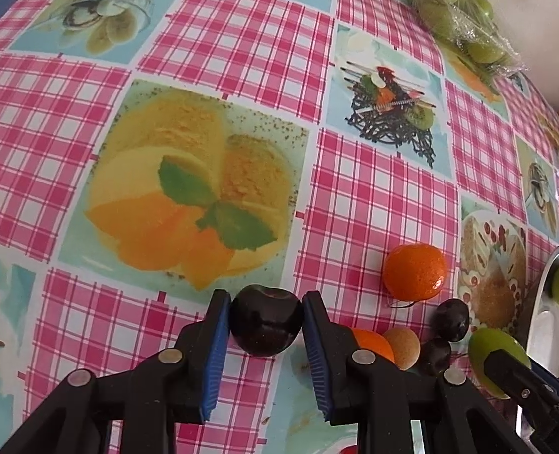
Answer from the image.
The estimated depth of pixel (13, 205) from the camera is 5 in.
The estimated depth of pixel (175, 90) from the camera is 6 in.
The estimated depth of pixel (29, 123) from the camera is 5 in.
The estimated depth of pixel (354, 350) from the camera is 3 in.
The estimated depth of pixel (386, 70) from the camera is 9 in.
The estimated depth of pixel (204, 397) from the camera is 3 in.
